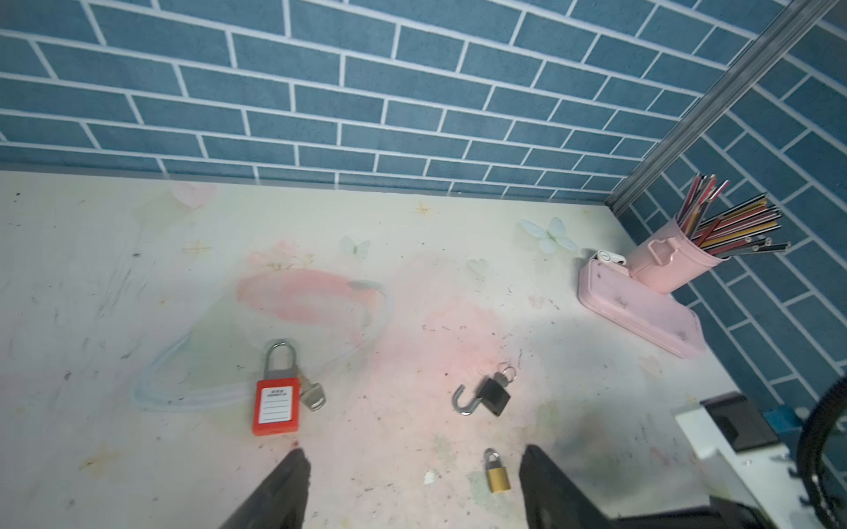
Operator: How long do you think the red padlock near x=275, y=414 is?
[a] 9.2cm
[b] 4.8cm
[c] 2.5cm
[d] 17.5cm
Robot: [a] 9.2cm
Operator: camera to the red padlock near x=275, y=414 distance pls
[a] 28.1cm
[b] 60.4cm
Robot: [a] 28.1cm
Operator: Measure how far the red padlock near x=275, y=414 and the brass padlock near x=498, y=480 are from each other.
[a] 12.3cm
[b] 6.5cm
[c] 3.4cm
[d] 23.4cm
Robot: [d] 23.4cm
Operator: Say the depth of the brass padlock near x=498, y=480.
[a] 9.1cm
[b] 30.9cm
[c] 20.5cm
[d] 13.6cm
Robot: [b] 30.9cm
